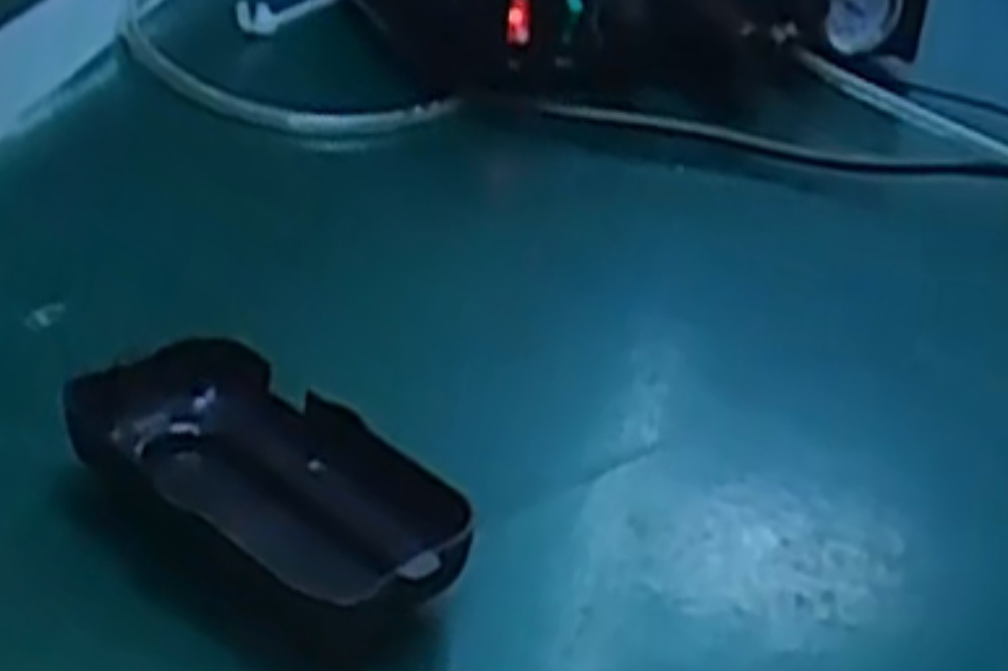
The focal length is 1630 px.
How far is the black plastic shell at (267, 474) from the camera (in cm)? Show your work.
Edge pixels: (100, 369), (454, 582)
True span ≈ 10.2 cm
Span in the image = √((454 - 100)² + (582 - 369)²) = 413 px
Distance from the camera = focal length · true span / span in the image = 1630 · 10.2 / 413 = 40.3 cm
